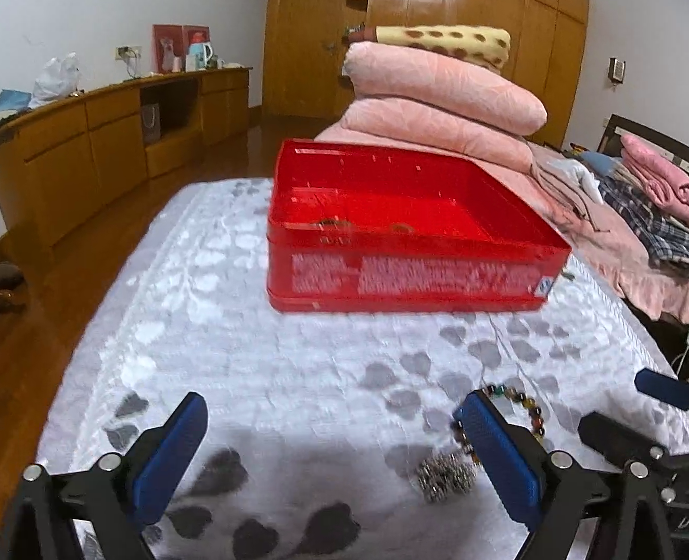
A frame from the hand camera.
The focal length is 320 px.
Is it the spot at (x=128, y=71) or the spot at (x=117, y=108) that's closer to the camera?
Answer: The spot at (x=117, y=108).
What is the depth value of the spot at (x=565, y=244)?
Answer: 9.1 inches.
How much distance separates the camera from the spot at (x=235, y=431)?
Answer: 5.8 inches.
